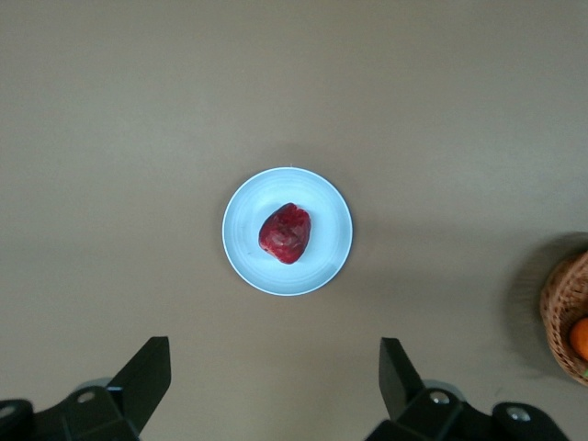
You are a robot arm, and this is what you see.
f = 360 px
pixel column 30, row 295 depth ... 0.584 metres
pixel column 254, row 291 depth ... 0.583 metres
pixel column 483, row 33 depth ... 0.537 metres
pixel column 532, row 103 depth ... 0.549 metres
